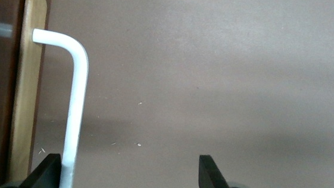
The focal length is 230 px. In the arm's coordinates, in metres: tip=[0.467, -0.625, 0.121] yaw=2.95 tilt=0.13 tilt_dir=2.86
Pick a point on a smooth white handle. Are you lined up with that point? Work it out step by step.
Smooth white handle: pixel (75, 107)
Where the gripper would land: (124, 118)
Offset right in the image ≈ -0.031 m
Offset up in the image ≈ 0.050 m
Image right, in the arm's axes = (cos(yaw), sin(yaw)) = (cos(2.95), sin(2.95)) = (-0.982, 0.190)
Image up, in the arm's axes = (-sin(yaw), cos(yaw)) = (-0.190, -0.982)
Move = offset right × image right + offset up × image up = -0.031 × (-0.982, 0.190) + 0.050 × (-0.190, -0.982) = (0.021, -0.055) m
New position = tip + move = (0.467, -0.625) + (0.021, -0.055) = (0.488, -0.680) m
Distance to move = √(0.021² + (-0.055)²) = 0.059 m
Lined up (within 0.02 m)? 0.059 ≥ 0.02, so no
